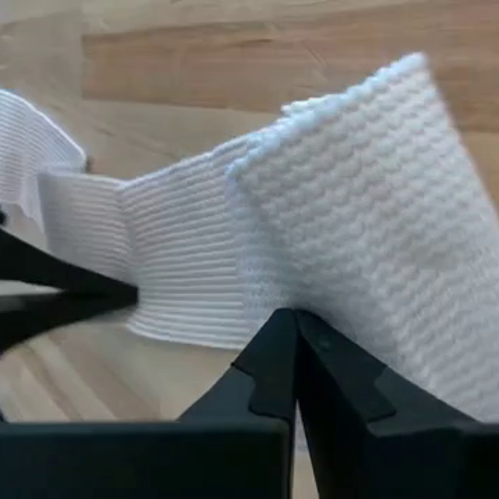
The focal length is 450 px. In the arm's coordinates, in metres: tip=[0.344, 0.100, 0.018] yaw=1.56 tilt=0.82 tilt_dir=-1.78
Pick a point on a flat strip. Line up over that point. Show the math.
Flat strip: pixel (337, 264)
Going straight down, the gripper lands at: (365, 301)
Error right in the image ≈ 0.009 m, after correcting for the viewing angle (in raw pixels, the point is left of the landing spot)
Error up in the image ≈ 0.018 m
Image right, in the arm's axes = (cos(yaw), sin(yaw)) = (cos(1.56), sin(1.56)) = (0.011, 1.000)
Image up, in the arm's axes = (-sin(yaw), cos(yaw)) = (-1.000, 0.011)
Move = error right * image right + error up * image up = 0.009 * (0.011, 1.000) + 0.018 * (-1.000, 0.011) = (-0.018, 0.009) m
New position = tip + move = (0.344, 0.100) + (-0.018, 0.009) = (0.326, 0.109) m
Length of the move = sqrt((-0.018)^2 + 0.009^2) = 0.02012 m
Already lined up (within 0.02 m)? 0.02012 >= 0.02, so no
